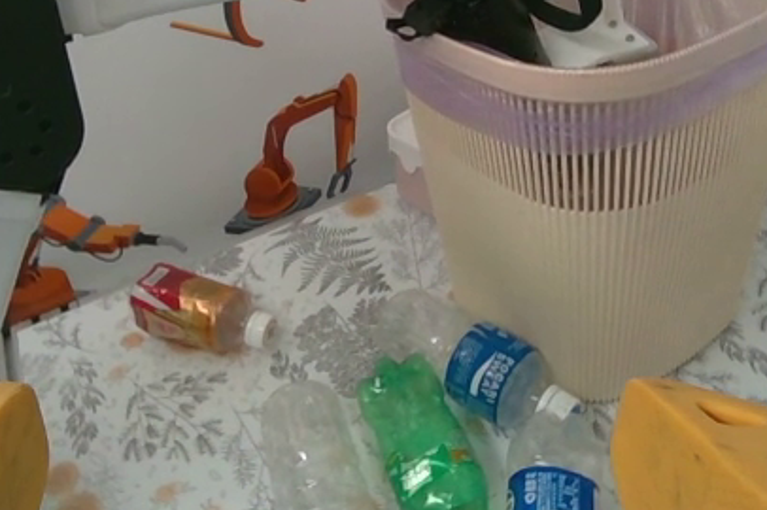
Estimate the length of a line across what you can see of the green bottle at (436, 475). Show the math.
Physical span ≈ 5.5 cm
Edges: (396, 495), (473, 459)
Span in pixels = √((473 − 396)² + (495 − 459)²) = 85 px
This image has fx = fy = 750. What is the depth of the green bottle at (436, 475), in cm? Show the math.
Depth = focal length × physical span ÷ span in pixels = 750 × 5.5 ÷ 85 = 48.5 cm
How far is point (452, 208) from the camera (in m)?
0.574
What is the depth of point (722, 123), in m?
0.422
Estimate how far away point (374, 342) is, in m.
0.648
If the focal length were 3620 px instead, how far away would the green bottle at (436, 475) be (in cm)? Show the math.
Depth = focal length × physical span ÷ span in pixels = 3620 × 5.5 ÷ 85 = 234.2 cm
